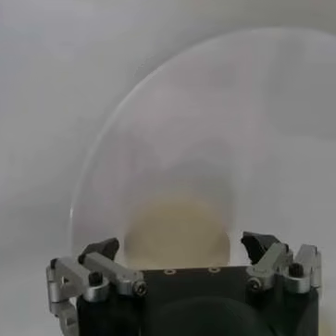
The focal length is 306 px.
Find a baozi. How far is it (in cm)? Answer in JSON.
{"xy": [177, 231], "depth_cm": 23.7}
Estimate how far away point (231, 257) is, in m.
0.243
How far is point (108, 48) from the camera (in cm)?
23.0
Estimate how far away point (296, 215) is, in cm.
24.8
